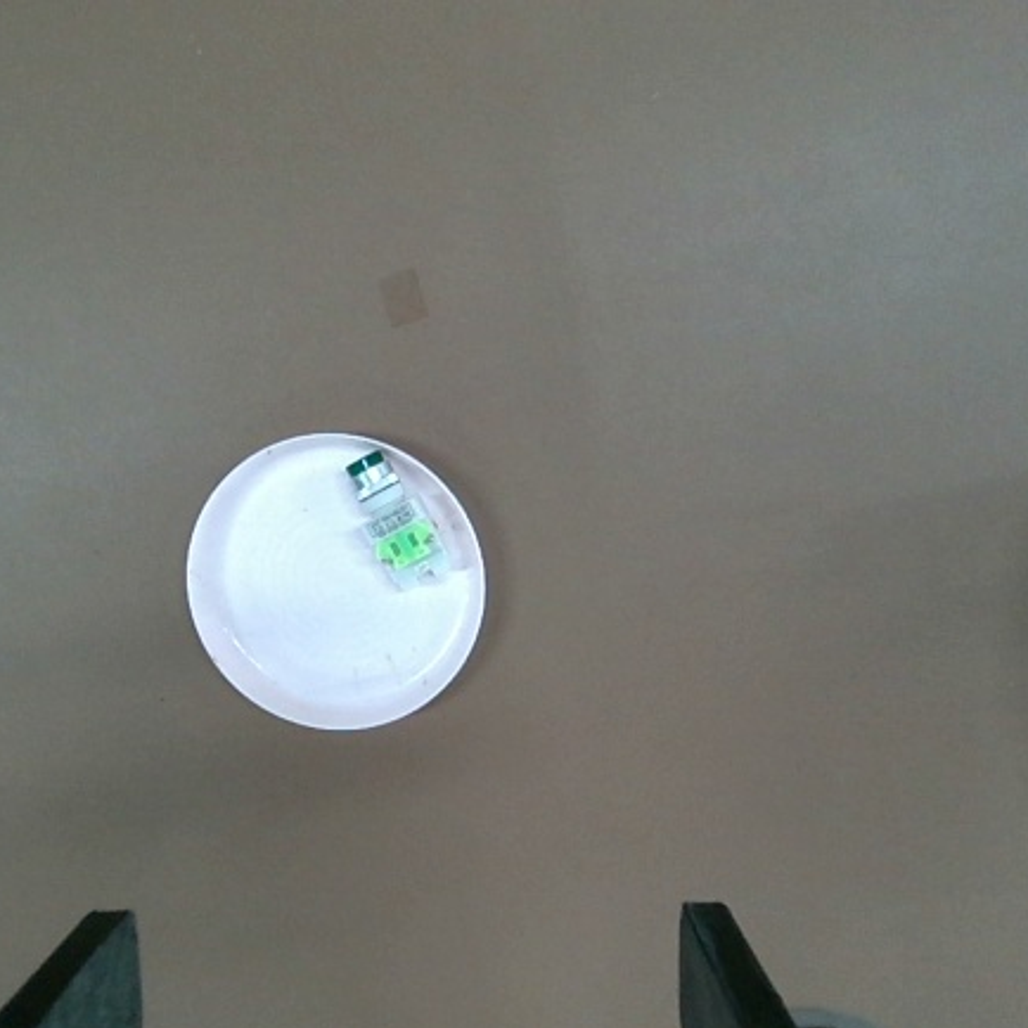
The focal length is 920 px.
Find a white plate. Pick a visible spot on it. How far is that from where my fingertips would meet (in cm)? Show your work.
Where the fingertips would meet: at (416, 925), depth ≈ 16.4 cm
White plate: at (306, 626), depth ≈ 58.1 cm
Forward = object depth − fingertip depth = 58.1 − 16.4 = 41.7 cm
Right of the fingertips ≈ -9.5 cm
Down from the fingertips ≈ -3.2 cm
Straight-line distance = √(forward² + right² + down²) = √(41.7² + (-9.5)² + (-3.2)²) = 42.9 cm
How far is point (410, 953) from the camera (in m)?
0.62
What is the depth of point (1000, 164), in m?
0.51
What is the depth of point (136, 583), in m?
0.59
